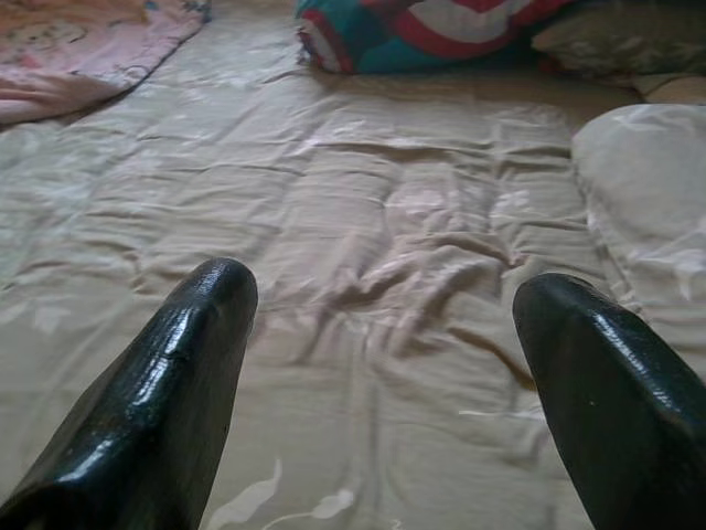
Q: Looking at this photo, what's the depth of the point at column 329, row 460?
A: 34.0 centimetres
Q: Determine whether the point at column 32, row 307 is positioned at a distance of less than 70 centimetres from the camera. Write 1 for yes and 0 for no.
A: 1
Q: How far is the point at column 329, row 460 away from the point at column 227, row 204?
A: 37.3 centimetres
